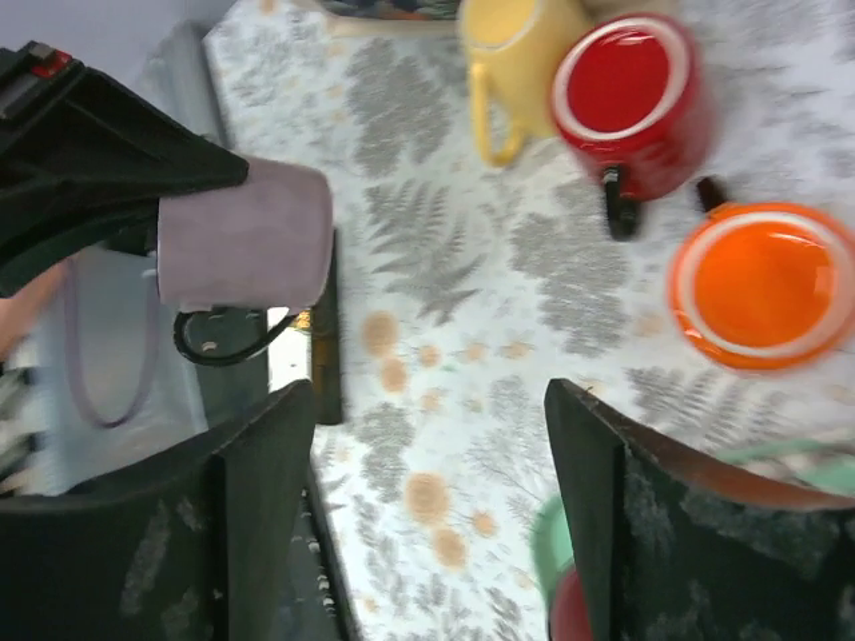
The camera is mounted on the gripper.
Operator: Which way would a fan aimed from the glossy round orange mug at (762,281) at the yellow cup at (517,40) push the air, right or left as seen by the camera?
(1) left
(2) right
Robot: 1
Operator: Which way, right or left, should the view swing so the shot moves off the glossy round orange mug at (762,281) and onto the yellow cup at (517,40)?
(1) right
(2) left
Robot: 2
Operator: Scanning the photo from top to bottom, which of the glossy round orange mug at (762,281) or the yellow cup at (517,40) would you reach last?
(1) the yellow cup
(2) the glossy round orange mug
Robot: 2
